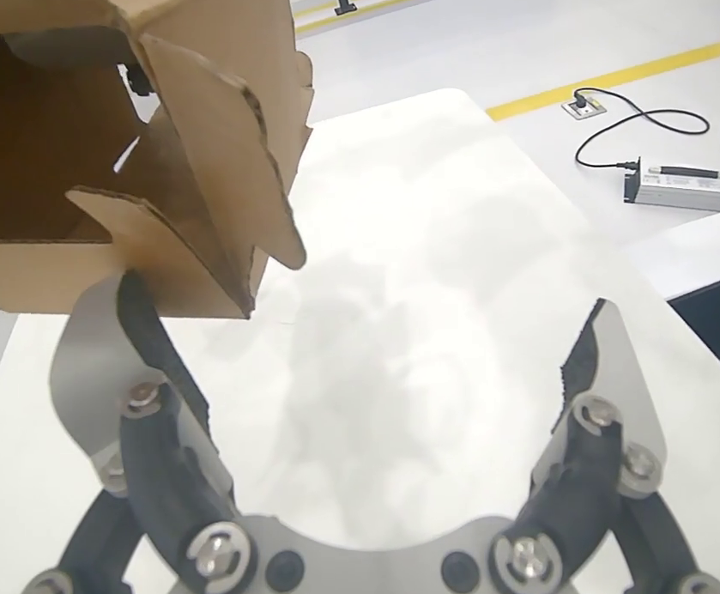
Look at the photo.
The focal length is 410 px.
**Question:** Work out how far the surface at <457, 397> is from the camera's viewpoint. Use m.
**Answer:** I'd estimate 0.297 m.

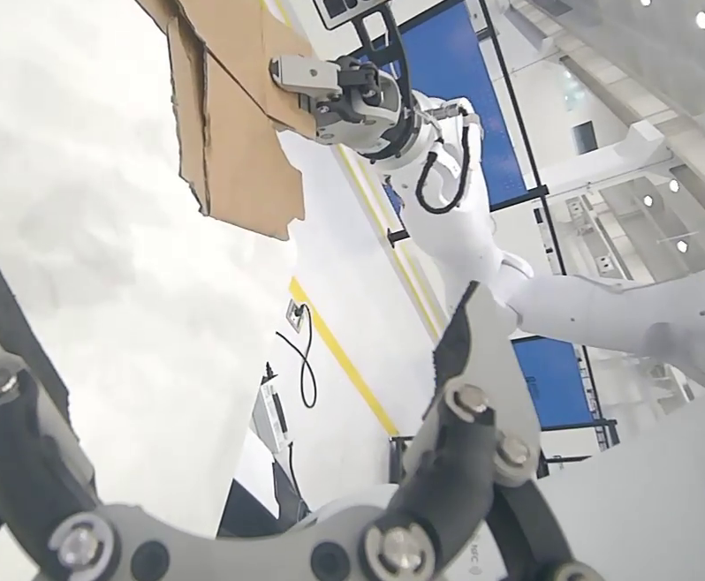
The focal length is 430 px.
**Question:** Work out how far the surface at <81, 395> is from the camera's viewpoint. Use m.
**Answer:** I'd estimate 0.327 m.

